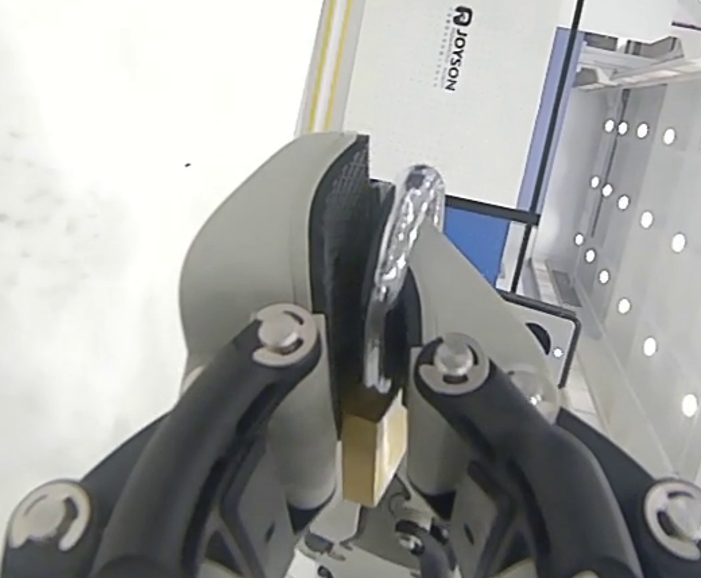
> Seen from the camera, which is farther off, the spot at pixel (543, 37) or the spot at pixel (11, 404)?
spot at pixel (543, 37)
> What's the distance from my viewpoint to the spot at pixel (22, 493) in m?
0.35
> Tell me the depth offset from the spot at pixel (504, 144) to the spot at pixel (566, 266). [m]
5.48
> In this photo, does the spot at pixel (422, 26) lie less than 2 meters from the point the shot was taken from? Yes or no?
no
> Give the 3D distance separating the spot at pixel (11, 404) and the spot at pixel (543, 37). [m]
2.95
